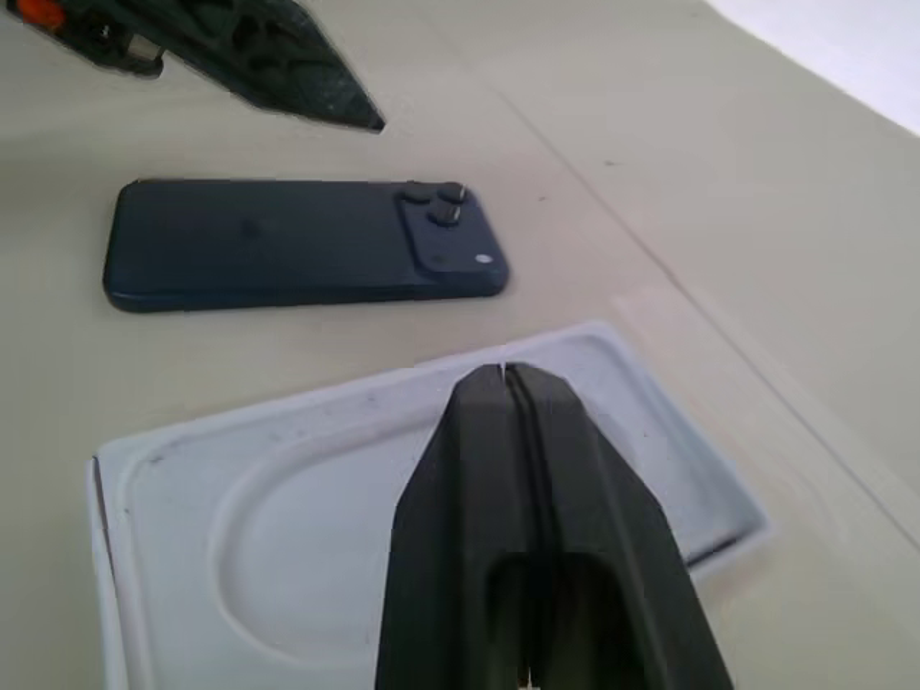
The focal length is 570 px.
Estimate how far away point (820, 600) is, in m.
0.177
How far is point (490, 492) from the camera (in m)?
0.063
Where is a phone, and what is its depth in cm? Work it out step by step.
Location: (404, 222)
Endpoints: (109, 245), (498, 245)
Size in pixels = 498 − 109 = 389 px
True size ≈ 16.4 cm
Distance from the camera = focal length × true size / size in pixels = 570 × 16.4 / 389 = 24.0 cm
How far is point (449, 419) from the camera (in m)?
0.075
